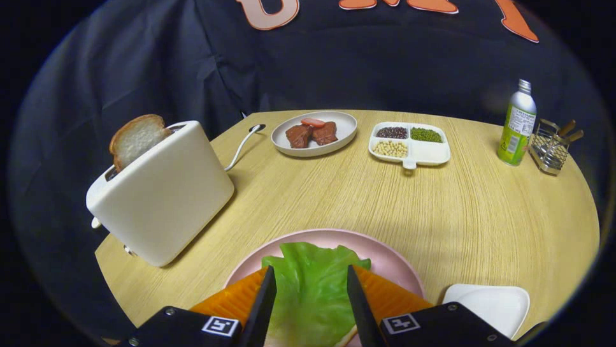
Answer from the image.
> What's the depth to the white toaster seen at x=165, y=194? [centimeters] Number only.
23.7
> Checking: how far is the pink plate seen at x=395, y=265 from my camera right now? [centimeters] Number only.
16.9
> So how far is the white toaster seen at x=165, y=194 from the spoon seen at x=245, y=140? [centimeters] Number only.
30.9
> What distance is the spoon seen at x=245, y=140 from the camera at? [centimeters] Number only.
51.6
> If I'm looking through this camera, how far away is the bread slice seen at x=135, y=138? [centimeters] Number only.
20.5
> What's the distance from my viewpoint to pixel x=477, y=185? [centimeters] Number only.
24.9
